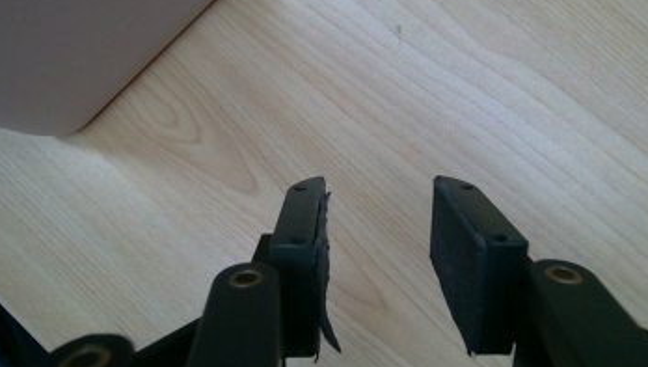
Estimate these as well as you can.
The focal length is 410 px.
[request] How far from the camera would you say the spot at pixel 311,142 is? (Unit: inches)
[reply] About 7.3 in.
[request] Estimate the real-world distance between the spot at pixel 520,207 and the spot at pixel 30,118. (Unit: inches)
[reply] About 8.2 in.
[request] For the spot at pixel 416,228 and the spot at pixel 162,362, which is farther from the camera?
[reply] The spot at pixel 416,228.
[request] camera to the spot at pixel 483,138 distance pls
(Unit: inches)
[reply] About 7.0 in.
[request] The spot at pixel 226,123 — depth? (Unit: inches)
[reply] About 7.5 in.
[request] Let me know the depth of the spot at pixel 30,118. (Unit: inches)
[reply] About 6.6 in.
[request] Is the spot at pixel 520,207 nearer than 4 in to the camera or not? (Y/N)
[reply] N.
